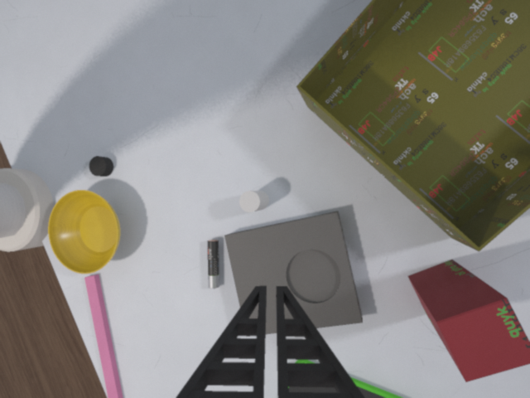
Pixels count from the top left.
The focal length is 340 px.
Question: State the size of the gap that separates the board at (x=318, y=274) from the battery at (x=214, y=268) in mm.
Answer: 12 mm

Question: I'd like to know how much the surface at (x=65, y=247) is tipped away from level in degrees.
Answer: 55 deg

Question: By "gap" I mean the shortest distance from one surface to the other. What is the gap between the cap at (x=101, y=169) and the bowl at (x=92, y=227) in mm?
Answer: 20 mm

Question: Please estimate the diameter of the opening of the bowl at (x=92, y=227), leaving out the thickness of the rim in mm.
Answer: 79 mm

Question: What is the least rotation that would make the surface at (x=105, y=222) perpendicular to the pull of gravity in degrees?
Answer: 0 deg

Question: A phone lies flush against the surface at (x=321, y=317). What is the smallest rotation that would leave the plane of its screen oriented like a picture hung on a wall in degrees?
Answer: 90 deg

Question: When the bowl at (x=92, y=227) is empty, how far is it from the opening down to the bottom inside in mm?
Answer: 22 mm

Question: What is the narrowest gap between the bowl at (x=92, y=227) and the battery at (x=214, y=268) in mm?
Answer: 83 mm

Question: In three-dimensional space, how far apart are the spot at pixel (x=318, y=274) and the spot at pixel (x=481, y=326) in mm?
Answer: 128 mm

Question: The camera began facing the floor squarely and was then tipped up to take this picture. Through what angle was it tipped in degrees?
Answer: 15 deg

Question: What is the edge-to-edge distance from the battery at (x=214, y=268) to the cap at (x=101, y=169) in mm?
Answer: 127 mm

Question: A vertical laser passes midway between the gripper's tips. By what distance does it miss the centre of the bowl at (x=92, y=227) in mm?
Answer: 220 mm

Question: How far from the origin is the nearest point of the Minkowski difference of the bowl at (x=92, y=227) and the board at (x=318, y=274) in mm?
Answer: 101 mm

